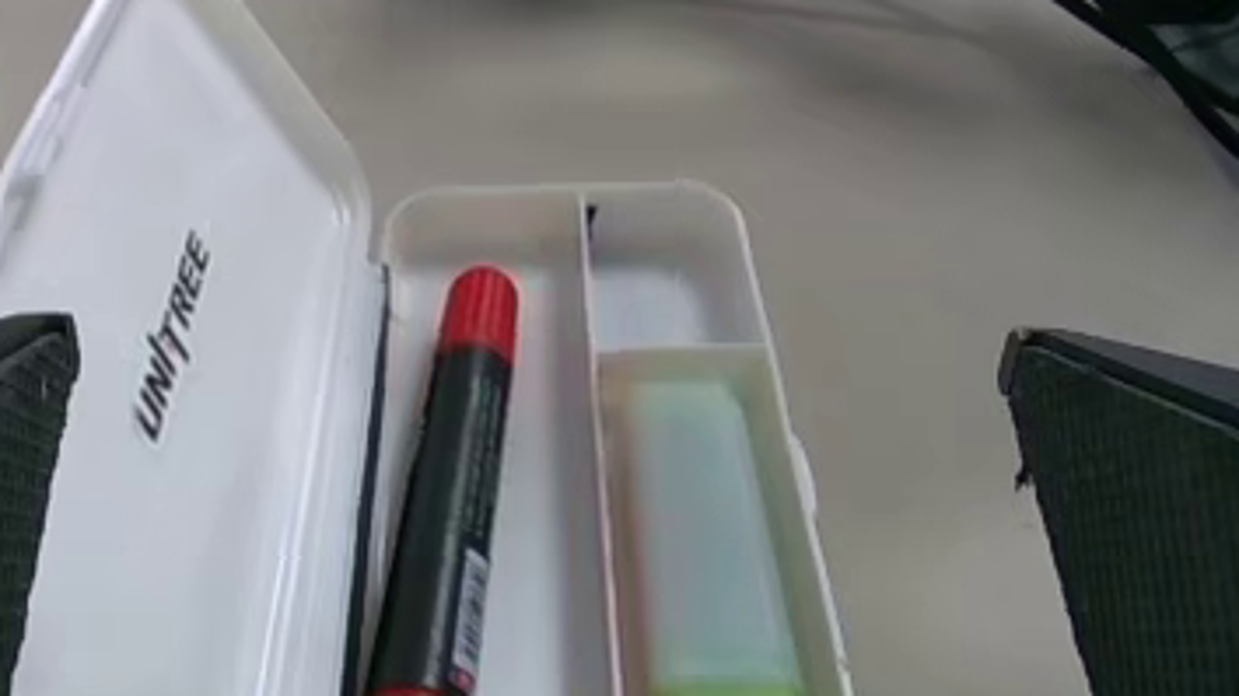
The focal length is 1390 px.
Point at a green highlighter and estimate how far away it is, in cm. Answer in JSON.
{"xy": [722, 645], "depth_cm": 23.2}
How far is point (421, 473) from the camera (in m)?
0.27
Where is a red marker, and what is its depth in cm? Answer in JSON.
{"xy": [446, 508], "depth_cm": 25.8}
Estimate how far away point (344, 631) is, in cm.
24.3
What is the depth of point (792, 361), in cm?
30.4
